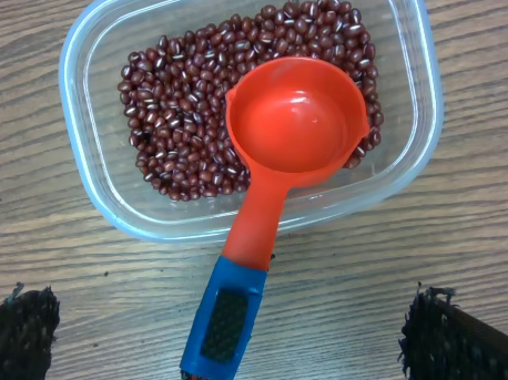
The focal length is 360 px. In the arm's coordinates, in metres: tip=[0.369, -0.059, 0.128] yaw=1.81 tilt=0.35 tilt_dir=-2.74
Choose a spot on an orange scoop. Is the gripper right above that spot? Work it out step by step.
Orange scoop: pixel (296, 110)
Going straight down, the gripper lands at: (243, 254)
Error right in the picture ≈ 0.026 m
Error up in the picture ≈ 0.063 m
Picture right, in the arm's axes = (cos(yaw), sin(yaw)) = (cos(1.81), sin(1.81)) = (-0.237, 0.972)
Picture up, in the arm's axes = (-sin(yaw), cos(yaw)) = (-0.972, -0.237)
Move = error right * picture right + error up * picture up = 0.026 * (-0.237, 0.972) + 0.063 * (-0.972, -0.237) = (-0.067, 0.010) m
New position = tip + move = (0.369, -0.059) + (-0.067, 0.010) = (0.302, -0.049) m
Length of the move = sqrt((-0.067)^2 + 0.010^2) = 0.068 m
Lined up (within 0.02 m)? 0.068 >= 0.02, so no
